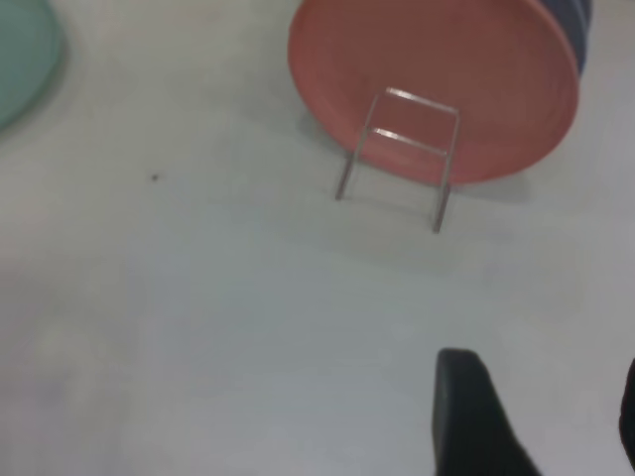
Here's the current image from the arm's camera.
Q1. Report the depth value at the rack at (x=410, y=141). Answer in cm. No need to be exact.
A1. ~49 cm.

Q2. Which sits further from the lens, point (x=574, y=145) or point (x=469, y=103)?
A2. Point (x=574, y=145).

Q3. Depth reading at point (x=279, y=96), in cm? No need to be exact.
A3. ~54 cm.

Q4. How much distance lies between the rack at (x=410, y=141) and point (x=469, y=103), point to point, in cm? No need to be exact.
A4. ~6 cm.

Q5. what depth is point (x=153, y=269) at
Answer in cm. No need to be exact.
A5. ~47 cm.

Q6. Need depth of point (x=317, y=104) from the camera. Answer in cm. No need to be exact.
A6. ~49 cm.

